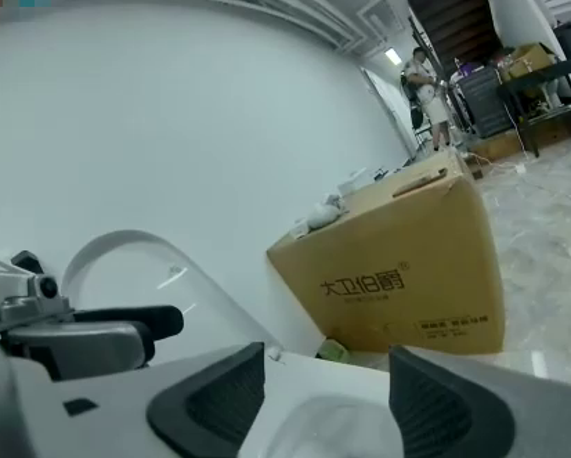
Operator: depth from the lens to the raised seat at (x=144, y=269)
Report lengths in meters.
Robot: It's roughly 0.500 meters from the lens.
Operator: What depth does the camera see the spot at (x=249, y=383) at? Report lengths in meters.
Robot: Maybe 0.075 meters.
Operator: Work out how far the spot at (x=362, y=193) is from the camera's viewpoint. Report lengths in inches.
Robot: About 37.5 inches from the camera.
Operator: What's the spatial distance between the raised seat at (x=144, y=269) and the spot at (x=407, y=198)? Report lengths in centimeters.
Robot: Looks like 68.6 centimeters.
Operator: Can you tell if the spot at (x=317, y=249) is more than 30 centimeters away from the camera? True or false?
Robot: True.
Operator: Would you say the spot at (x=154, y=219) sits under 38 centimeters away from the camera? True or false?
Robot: False.
